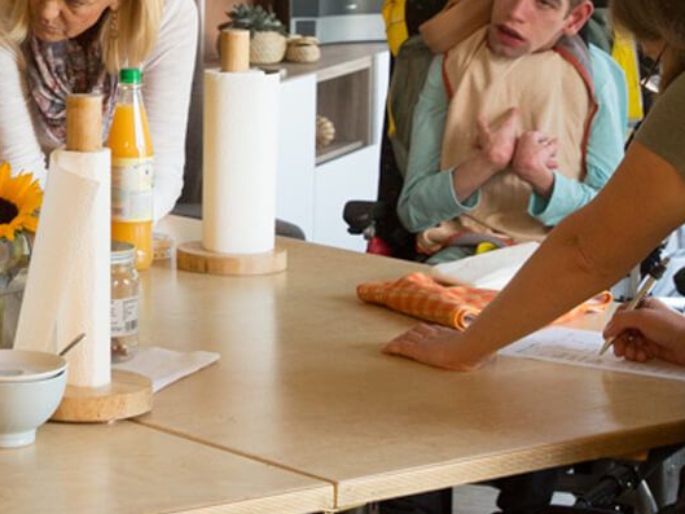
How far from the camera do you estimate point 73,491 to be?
69.2 inches

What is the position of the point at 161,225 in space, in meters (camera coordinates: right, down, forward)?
(-0.28, -0.05, 3.11)

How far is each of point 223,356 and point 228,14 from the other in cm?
340

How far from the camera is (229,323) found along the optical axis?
2.48m

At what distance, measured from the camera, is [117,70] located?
3.37 meters

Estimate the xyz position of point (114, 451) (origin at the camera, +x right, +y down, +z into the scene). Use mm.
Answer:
(-217, 185, 1896)

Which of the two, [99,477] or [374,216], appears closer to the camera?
[99,477]

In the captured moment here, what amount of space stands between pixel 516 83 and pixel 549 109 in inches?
2.9

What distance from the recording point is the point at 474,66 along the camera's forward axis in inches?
140

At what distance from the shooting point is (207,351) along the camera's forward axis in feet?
7.56

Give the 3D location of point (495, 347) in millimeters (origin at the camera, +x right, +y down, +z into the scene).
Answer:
(169, 100, 2221)

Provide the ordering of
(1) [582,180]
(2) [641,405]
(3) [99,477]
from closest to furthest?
(3) [99,477] < (2) [641,405] < (1) [582,180]

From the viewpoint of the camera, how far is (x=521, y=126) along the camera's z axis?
3.50m

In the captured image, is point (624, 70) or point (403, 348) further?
point (624, 70)

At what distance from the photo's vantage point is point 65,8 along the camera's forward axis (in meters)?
3.27

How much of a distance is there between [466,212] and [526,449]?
156 centimetres

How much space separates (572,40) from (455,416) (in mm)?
1605

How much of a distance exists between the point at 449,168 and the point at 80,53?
680 mm

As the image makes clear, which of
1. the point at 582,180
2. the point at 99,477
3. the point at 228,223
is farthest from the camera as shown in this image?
the point at 582,180

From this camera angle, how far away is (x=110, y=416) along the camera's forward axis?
1.99 meters

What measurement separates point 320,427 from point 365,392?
0.16 m

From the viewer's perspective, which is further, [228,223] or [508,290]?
[228,223]

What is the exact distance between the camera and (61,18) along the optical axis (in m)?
3.28
